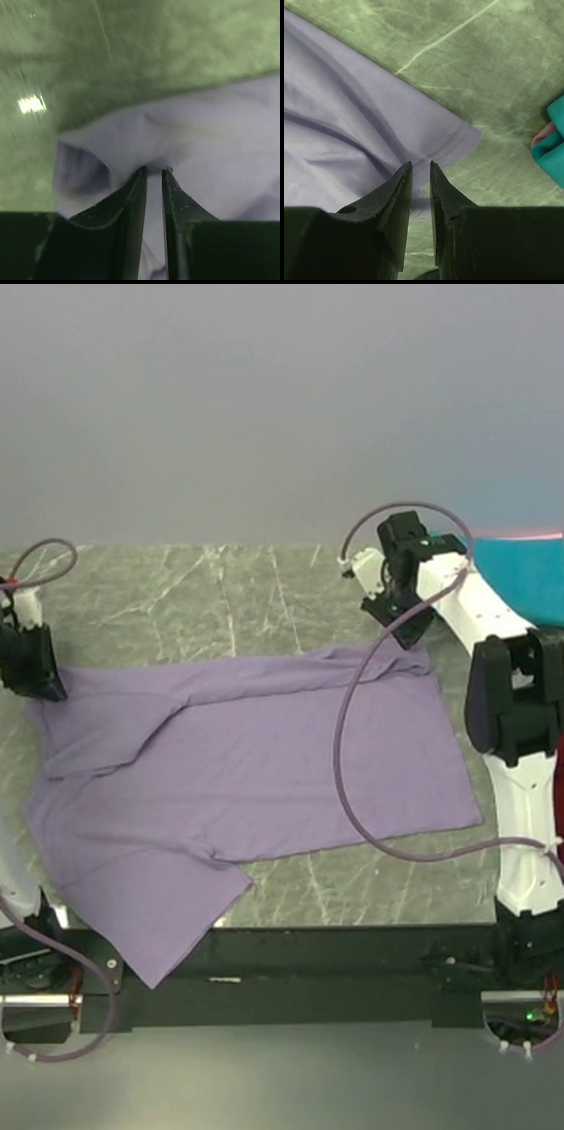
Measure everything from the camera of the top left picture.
Is the lavender fabric at column 244, row 132 to the gripper's left or to its right?
To bring the tool in line with the lavender fabric at column 244, row 132, nudge it right.

Along the approach vector, what's the offset from the TCP to the lavender fabric at column 244, row 132?
The axial distance from the jaws to the lavender fabric at column 244, row 132 is 2.9 centimeters.

